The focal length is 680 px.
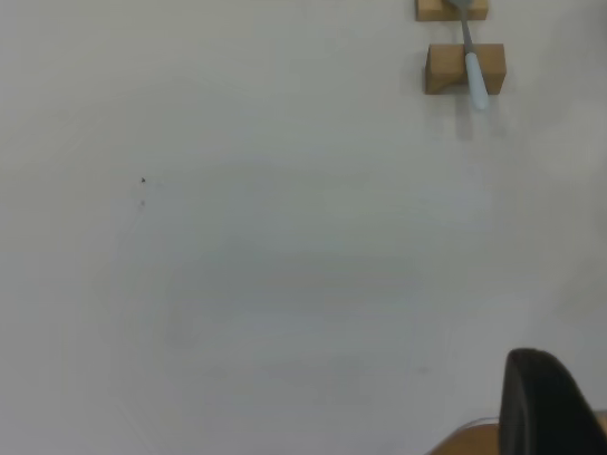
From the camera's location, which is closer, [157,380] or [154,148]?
[157,380]

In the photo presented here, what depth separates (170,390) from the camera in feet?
1.577

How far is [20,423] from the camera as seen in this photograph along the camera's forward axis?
1.565 feet

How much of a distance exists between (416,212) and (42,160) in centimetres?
30.9

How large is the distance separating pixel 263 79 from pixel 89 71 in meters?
0.154

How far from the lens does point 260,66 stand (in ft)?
2.013

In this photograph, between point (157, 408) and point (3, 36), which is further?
point (3, 36)

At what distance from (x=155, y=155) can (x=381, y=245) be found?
0.203 meters

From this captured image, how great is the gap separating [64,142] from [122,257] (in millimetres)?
124

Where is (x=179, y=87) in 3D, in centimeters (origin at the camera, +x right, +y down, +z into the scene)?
(-10.8, -12.2, 60.7)

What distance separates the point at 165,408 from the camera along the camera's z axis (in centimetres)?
47.5

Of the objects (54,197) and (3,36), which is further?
(3,36)

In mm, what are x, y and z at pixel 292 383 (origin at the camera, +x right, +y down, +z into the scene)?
(-7, 109, 478)

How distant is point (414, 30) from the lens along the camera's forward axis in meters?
0.624

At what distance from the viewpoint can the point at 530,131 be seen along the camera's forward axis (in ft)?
1.857

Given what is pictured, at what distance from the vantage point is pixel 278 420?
467 millimetres

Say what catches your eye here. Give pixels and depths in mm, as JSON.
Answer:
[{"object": "spoon", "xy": [470, 51], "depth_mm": 566}]

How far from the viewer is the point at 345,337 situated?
19.34 inches
